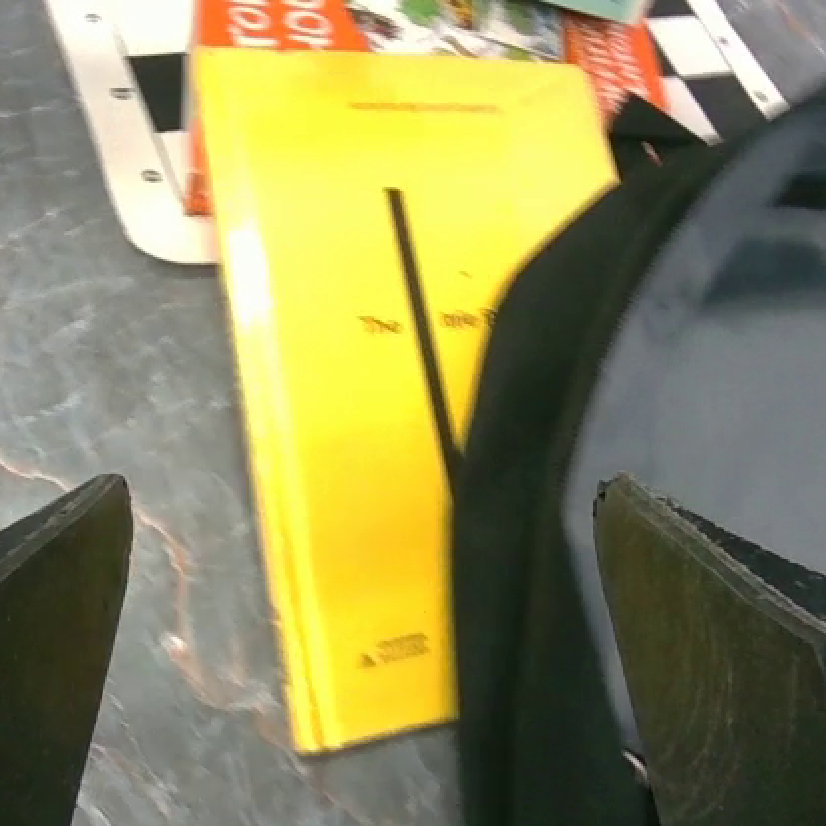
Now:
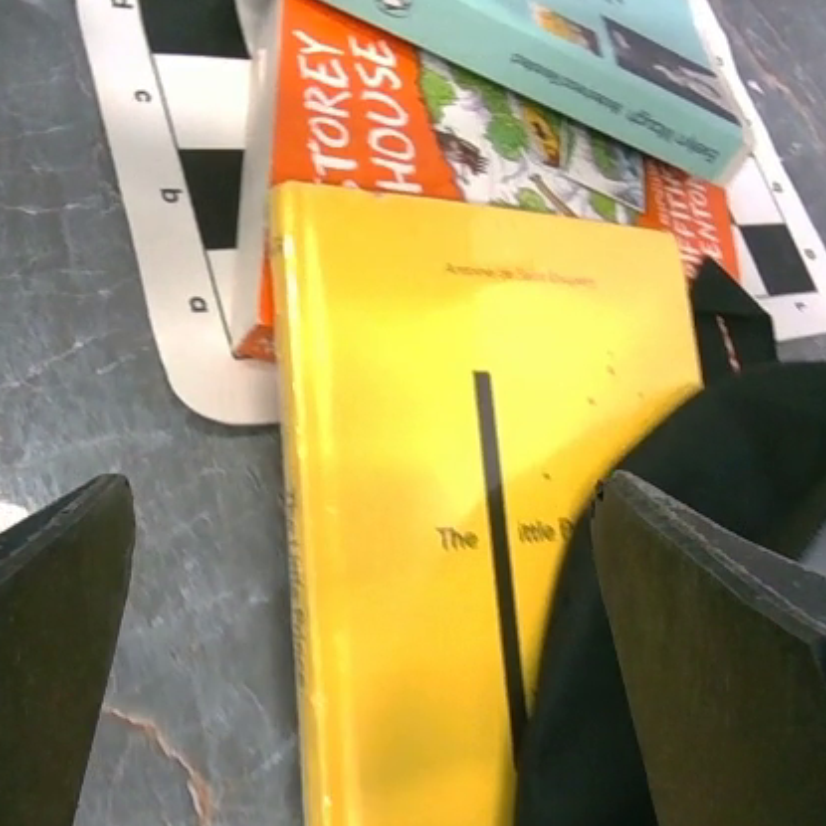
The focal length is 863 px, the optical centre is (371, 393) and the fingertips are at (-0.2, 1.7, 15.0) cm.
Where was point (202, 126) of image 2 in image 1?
[147, 37]
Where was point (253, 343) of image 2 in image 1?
[197, 196]
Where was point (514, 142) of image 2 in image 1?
[427, 11]
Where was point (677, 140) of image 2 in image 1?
out of view
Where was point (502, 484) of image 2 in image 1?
[421, 277]
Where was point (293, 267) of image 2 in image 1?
[214, 126]
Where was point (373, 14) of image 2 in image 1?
out of view
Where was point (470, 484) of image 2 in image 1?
[391, 283]
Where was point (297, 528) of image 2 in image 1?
[239, 366]
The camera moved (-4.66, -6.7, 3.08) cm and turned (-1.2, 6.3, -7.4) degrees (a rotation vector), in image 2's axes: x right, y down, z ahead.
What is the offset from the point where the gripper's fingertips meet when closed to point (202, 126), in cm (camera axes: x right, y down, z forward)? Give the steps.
In image 1: (147, 37)
Lens distortion: small
Corrected for the turn = (147, 37) rotated by (1.2, -6.3, 7.4) degrees = (92, -30)
Shift in y = -30 - 126 = -156 px
Pixels from centre = -30 - 393 = -423 px
Depth = (focal length * move down - pixels from centre * move ahead) / shift = (863 * (-6.7) - (-423) * 3.08) / (-156) = (-5782.1 - (-1302.84)) / (-156) = -4479.26 / (-156) = 28.7 cm
Right of the camera = (x - centre x) * depth / focal length = (202 - 371) * 28.7 / 863 = -5.6 cm
Down from the camera = (y - centre y) * depth / focal length = (126 - 393) * 28.7 / 863 = -8.9 cm
Offset = (right, down, depth) - fingertips = (-5.6, -8.9, 28.7) - (-0.2, 1.7, 15.0) = (-5.4, -10.6, 13.7) cm
Would closing now pinch that exact spot? no
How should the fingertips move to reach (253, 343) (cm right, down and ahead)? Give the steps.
In image 1: (197, 196)
Lens distortion: small
Corrected for the turn = (197, 196) rotated by (1.2, -6.3, 7.4) degrees = (124, 144)
Shift in y = 144 - 343 = -199 px
Pixels from centre = 144 - 393 = -249 px
Depth = (focal length * move down - pixels from centre * move ahead) / shift = (863 * (-6.7) - (-249) * 3.08) / (-199) = (-5782.1 - (-766.92)) / (-199) = -5015.18 / (-199) = 25.2 cm
Right of the camera = (x - centre x) * depth / focal length = (253 - 371) * 25.2 / 863 = -3.4 cm
Down from the camera = (y - centre y) * depth / focal length = (343 - 393) * 25.2 / 863 = -1.5 cm
Offset = (right, down, depth) - fingertips = (-3.4, -1.5, 25.2) - (-0.2, 1.7, 15.0) = (-3.2, -3.2, 10.2) cm
Would closing now pinch that exact spot? no
